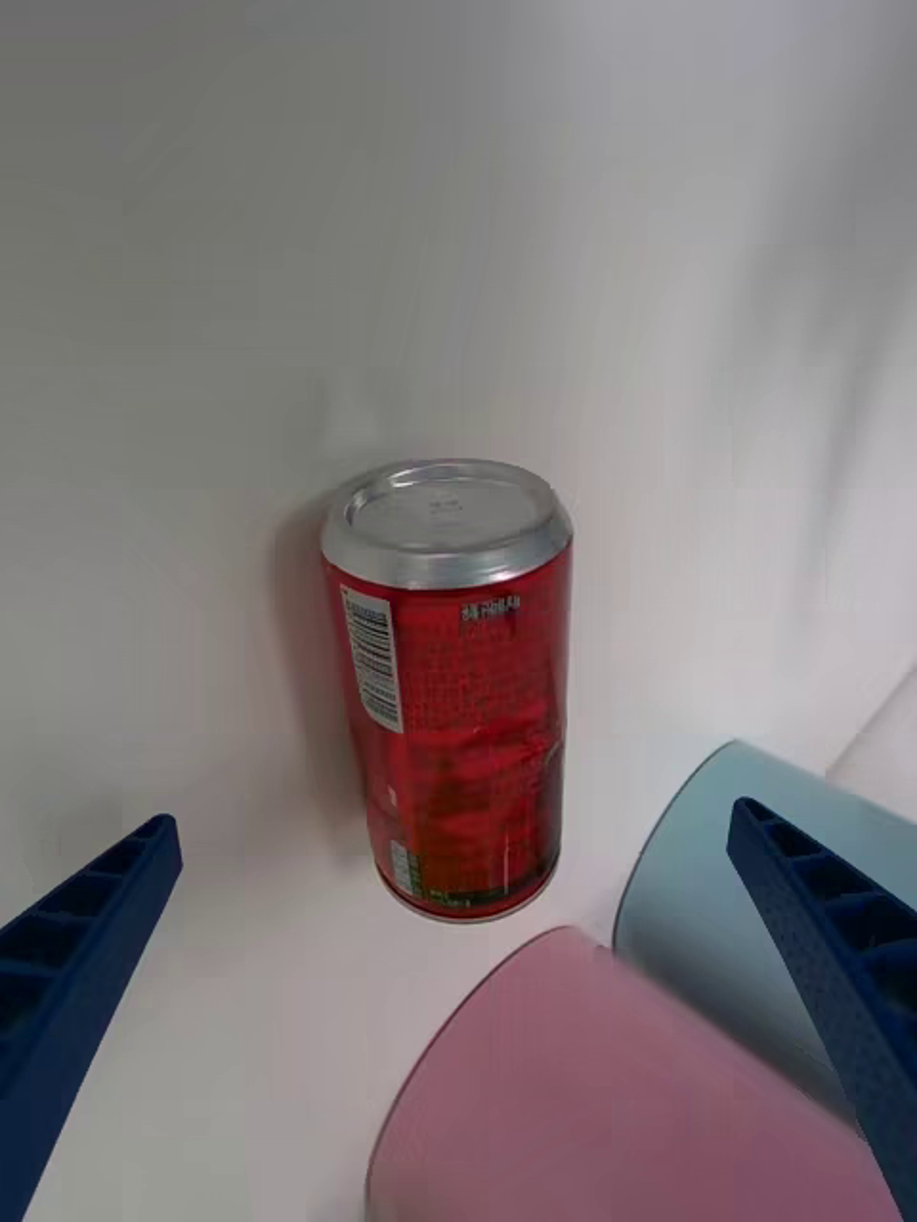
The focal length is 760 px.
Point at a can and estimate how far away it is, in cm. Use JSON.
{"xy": [449, 617], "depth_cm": 13.7}
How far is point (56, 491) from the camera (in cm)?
12.4
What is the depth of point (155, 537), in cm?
13.9
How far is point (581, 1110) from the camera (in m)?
0.268
